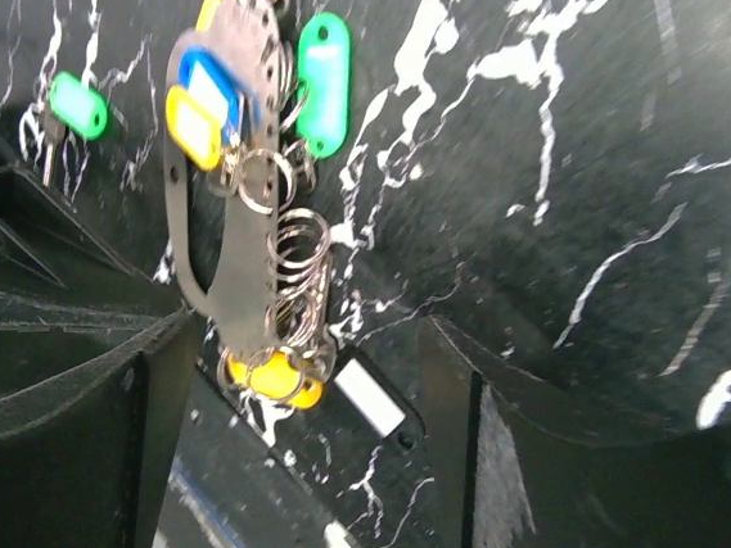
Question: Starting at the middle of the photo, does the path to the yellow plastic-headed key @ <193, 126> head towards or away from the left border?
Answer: towards

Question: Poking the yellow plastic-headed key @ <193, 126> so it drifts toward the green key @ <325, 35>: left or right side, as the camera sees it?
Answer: left

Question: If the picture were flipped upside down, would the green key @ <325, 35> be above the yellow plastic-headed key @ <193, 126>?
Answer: no

